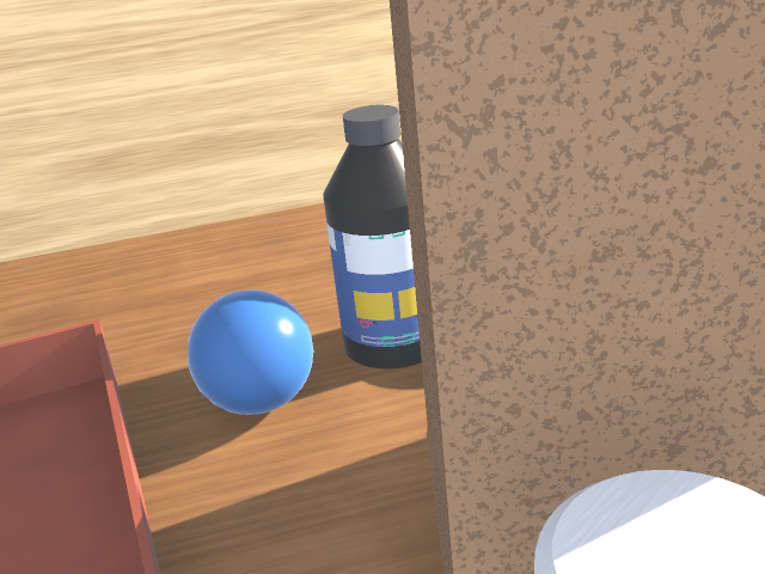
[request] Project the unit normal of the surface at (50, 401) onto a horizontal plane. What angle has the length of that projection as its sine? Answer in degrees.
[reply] 0
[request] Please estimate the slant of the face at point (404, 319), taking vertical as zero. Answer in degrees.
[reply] 0
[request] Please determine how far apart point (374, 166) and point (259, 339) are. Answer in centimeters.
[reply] 10.8
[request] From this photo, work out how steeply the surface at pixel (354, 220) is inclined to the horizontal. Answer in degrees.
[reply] 90
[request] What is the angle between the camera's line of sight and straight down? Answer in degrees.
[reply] 63
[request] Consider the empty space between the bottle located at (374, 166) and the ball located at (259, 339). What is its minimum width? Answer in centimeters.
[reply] 2.9
